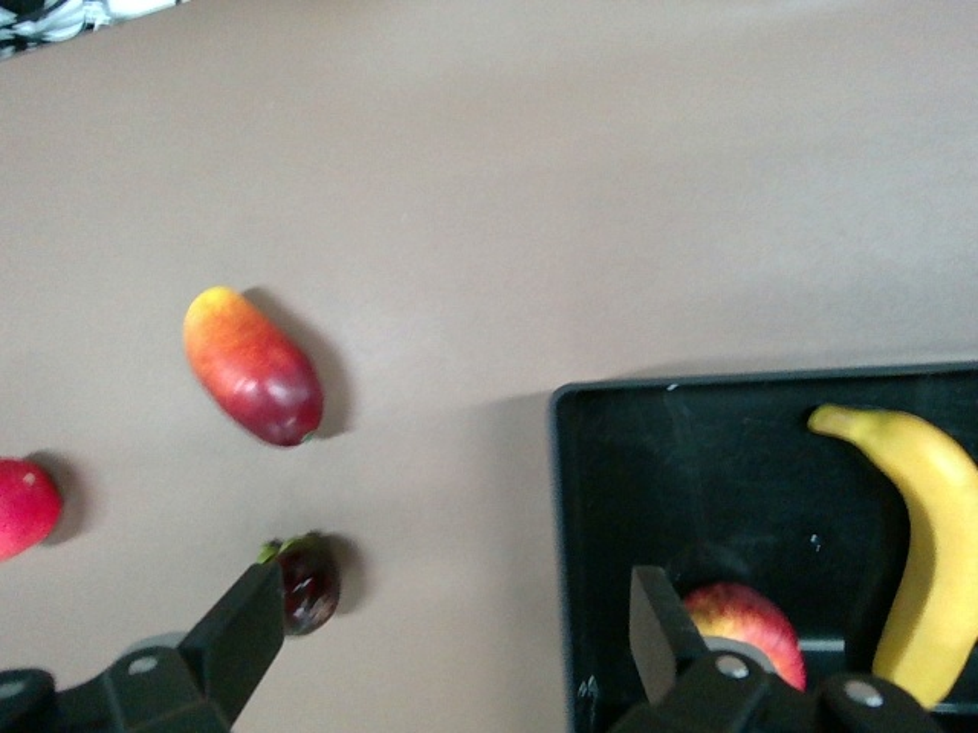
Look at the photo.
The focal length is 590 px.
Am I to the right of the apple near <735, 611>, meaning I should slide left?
No
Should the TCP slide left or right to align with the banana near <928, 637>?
Right
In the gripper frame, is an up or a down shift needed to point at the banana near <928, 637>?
Down
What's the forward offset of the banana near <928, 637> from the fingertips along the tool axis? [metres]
~0.17m
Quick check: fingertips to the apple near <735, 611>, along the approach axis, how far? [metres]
~0.17m
